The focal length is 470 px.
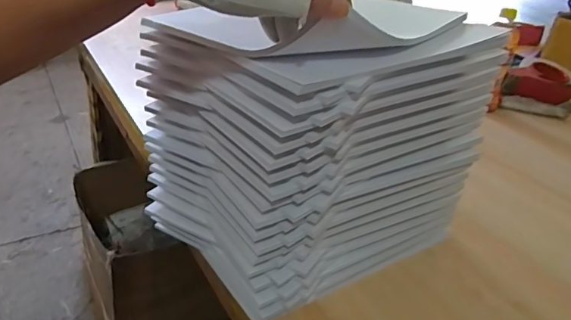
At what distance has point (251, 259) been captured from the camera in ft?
1.425

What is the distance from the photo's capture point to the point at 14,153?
209.8 cm

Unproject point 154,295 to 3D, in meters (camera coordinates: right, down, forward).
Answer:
(-0.292, 0.298, 1.052)

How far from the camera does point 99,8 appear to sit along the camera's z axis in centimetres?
29.6

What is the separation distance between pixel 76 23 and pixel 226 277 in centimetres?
30.7

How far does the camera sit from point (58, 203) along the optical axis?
181.3cm

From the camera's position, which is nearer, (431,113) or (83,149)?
(431,113)

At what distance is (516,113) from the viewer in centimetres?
98.9

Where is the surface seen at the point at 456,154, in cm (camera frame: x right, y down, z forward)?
(18.4, -0.7, 52.8)

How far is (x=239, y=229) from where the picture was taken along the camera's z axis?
0.439 metres

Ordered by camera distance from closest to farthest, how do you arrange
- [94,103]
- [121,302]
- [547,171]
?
[547,171], [121,302], [94,103]

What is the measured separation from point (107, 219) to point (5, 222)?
0.657 meters

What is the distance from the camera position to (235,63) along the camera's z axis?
0.376 meters

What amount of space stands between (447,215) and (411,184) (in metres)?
0.112

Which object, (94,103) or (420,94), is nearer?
(420,94)

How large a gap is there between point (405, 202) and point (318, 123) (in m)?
0.222

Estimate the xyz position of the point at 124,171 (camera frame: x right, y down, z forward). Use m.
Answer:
(-0.432, 0.030, 1.250)

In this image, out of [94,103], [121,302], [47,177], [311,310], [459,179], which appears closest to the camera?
[311,310]

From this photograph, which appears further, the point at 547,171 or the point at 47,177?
the point at 47,177

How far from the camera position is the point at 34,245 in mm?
1623

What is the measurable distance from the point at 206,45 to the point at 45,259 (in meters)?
1.465

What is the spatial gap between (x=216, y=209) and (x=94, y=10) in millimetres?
248

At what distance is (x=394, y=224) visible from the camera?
542mm
